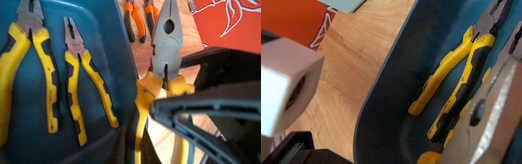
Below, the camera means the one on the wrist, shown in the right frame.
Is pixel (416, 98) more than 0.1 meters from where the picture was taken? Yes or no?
yes
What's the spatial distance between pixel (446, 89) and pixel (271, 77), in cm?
about 18.0 centimeters
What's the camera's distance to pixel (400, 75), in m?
about 0.247 meters
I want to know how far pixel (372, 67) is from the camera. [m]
about 0.372 meters
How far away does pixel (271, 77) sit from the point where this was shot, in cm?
about 9.1 centimeters
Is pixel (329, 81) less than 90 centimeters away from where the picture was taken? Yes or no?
yes
